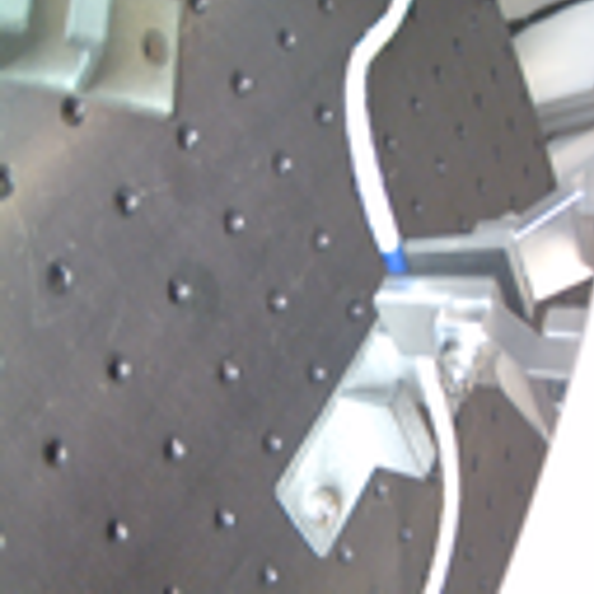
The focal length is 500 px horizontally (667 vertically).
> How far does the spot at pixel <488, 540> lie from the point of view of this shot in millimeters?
Its depth is about 246 millimeters.
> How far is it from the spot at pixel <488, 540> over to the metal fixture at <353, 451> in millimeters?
roughly 118 millimeters
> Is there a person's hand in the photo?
No, there is no hand in view.
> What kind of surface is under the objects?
It is a dark, flat surface with rows of evenly spaced holes.
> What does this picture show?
A white cable with a blue band runs through a silver metal fixture mounted on a dark board full of holes, with another metal piece in the top left corner.
